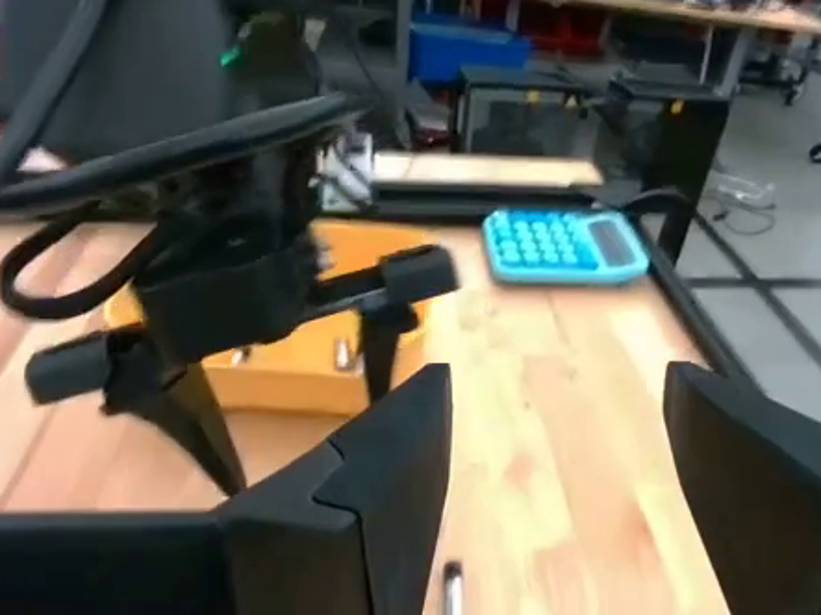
From the fingertips, how far forward (along the gripper axis) is the yellow tray at (x=286, y=380) in centimetres? ~24.8 centimetres
Give the horizontal offset in the image from the fingertips to the yellow tray at (x=286, y=380). Answer in centimetres. left: 15.0 centimetres
